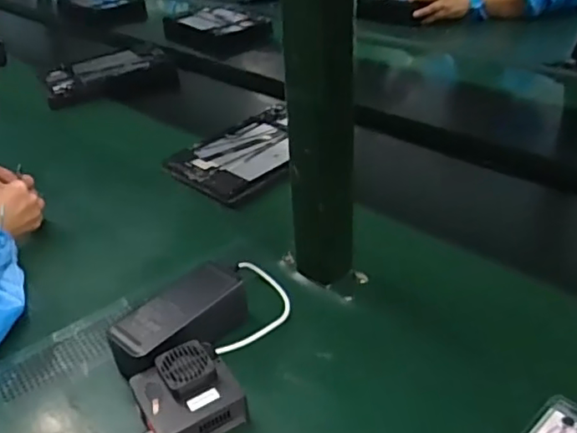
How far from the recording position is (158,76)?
114.6 cm

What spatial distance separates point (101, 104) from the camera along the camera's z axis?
3.509 feet

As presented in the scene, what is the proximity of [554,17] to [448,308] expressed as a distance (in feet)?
3.19

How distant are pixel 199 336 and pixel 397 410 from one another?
18.1cm

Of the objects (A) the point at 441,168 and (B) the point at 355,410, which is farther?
(A) the point at 441,168

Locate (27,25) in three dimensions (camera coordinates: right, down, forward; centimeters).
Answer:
(-104.7, -76.5, 232.8)

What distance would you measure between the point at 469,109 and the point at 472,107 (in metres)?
0.01

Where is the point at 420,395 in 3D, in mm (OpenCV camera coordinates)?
(113, 154, 503)

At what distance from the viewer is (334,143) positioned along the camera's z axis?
1.711 ft

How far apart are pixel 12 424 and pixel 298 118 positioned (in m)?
0.36

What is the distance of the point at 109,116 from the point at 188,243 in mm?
447

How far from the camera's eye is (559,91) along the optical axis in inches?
42.64

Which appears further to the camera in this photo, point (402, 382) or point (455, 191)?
point (455, 191)

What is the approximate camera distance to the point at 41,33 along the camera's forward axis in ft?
7.65

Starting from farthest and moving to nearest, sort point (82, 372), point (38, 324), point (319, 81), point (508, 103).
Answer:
point (508, 103)
point (38, 324)
point (82, 372)
point (319, 81)

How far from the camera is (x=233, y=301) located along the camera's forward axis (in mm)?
547

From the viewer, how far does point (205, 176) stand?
2.598 feet

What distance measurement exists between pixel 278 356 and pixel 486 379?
7.28 inches

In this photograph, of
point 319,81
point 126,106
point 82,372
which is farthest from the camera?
point 126,106

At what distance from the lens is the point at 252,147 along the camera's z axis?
0.86m

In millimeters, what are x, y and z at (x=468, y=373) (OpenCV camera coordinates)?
(160, 140, 525)

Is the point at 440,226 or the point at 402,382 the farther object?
the point at 440,226

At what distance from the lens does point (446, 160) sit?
92.3 centimetres
